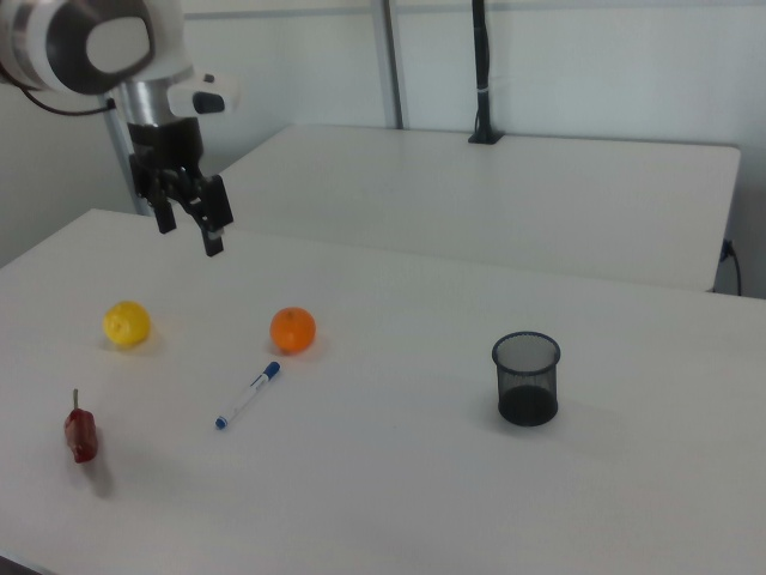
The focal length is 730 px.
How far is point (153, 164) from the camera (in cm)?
79.7
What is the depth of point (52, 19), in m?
0.626
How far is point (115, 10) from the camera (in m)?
0.657
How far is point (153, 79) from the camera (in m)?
0.737
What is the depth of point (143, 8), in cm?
69.5
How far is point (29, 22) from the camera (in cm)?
63.3
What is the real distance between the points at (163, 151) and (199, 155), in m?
0.045
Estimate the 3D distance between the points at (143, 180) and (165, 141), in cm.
11.9
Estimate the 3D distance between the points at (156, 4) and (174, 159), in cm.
16.3
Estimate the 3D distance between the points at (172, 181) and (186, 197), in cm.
2.2
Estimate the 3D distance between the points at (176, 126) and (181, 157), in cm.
3.4
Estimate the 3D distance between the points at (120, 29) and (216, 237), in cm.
26.2
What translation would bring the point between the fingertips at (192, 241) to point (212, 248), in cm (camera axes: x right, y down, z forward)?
3.4, 1.1, -3.8
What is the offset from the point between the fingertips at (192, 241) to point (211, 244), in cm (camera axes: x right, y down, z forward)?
3.3, 0.7, -4.1
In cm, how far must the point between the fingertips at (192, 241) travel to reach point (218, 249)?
5.6
